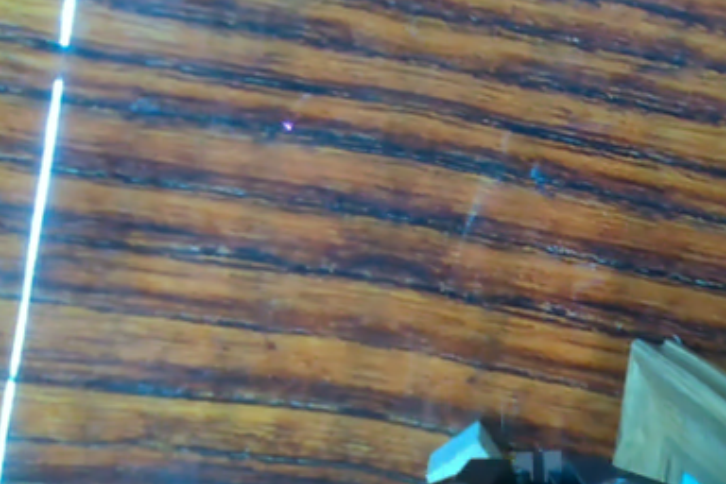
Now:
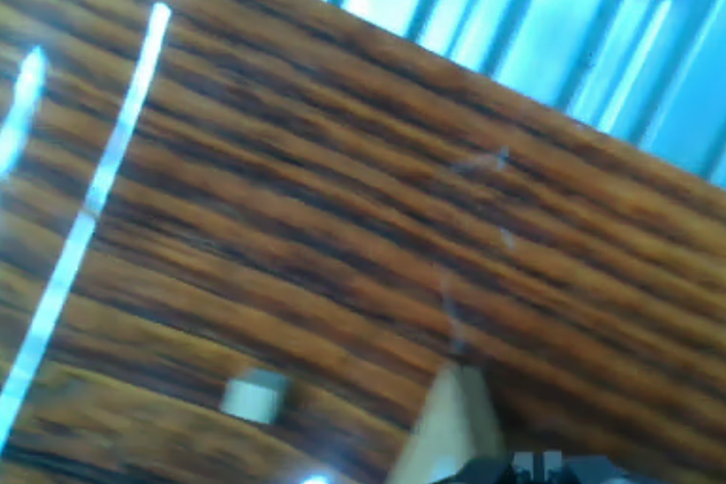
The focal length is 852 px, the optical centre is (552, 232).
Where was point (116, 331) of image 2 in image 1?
[101, 426]
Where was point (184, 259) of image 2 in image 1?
[181, 286]
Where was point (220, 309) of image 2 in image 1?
[254, 349]
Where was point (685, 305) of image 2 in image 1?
out of view
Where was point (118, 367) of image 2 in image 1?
[117, 483]
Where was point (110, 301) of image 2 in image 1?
[81, 381]
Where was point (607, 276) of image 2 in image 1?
out of view
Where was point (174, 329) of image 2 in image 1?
[191, 400]
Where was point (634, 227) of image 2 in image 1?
out of view
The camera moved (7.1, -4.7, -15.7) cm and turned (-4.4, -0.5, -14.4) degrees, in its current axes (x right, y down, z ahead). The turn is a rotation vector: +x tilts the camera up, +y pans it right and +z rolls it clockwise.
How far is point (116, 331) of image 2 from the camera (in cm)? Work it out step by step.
In image 1: (101, 426)
Lens distortion: small
Without the rotation = (101, 426) rotated by (4.4, 0.5, 14.4) degrees = (89, 243)
Shift in y = 243 - 331 = -88 px
Pixels from centre = 243 - 232 = 11 px
Depth = (focal length * move down - pixels from centre * move ahead) / shift = (852 * (-4.7) - 11 * (-15.7)) / (-88) = (-4004.4 - (-172.7)) / (-88) = -3831.7 / (-88) = 43.5 cm
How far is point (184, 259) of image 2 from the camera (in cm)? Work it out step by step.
In image 1: (181, 286)
Lens distortion: small
Without the rotation = (181, 286) rotated by (4.4, 0.5, 14.4) degrees = (195, 128)
Shift in y = 128 - 259 = -131 px
Pixels from centre = 128 - 232 = -104 px
Depth = (focal length * move down - pixels from centre * move ahead) / shift = (852 * (-4.7) - (-104) * (-15.7)) / (-131) = (-4004.4 - 1632.8) / (-131) = -5637.2 / (-131) = 43.0 cm
